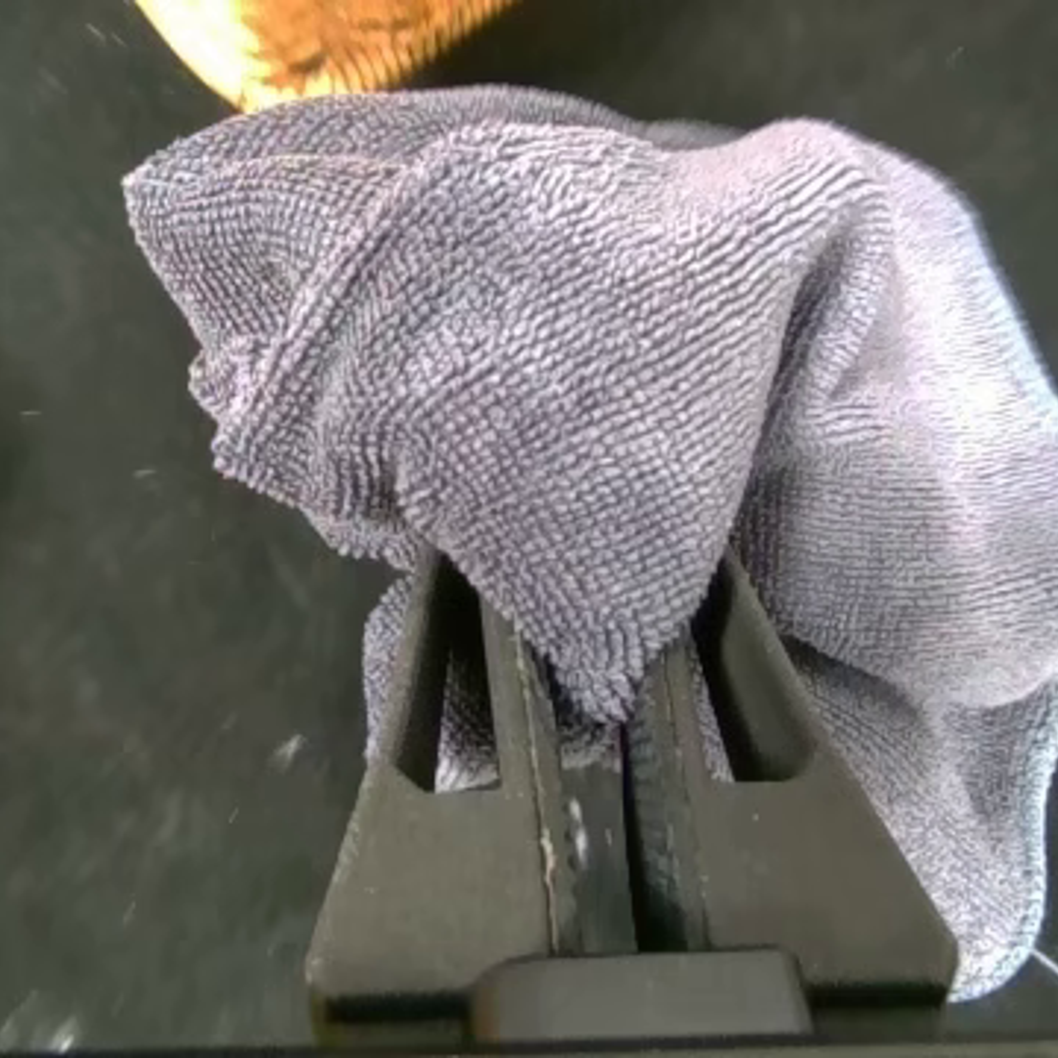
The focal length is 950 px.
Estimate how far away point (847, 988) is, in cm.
6.2
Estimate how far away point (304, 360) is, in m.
0.087
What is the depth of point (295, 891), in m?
0.176
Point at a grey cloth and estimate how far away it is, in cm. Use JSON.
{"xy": [606, 342], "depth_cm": 8.0}
